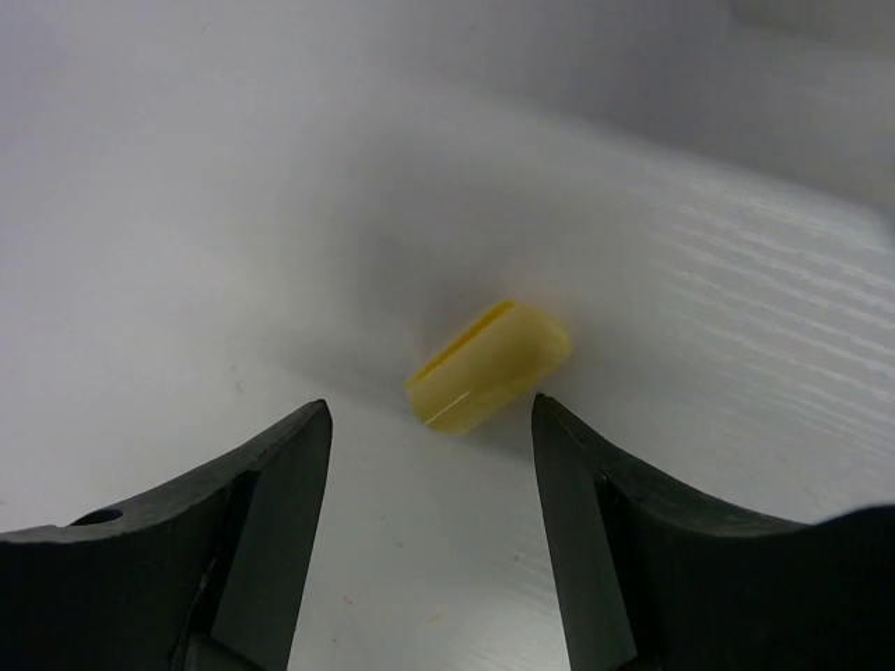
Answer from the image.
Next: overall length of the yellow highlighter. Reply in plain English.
Best guess, 4.6 centimetres.
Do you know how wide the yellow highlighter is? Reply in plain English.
Probably around 2.2 centimetres.
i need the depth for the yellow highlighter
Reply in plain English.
Approximately 14.5 centimetres.
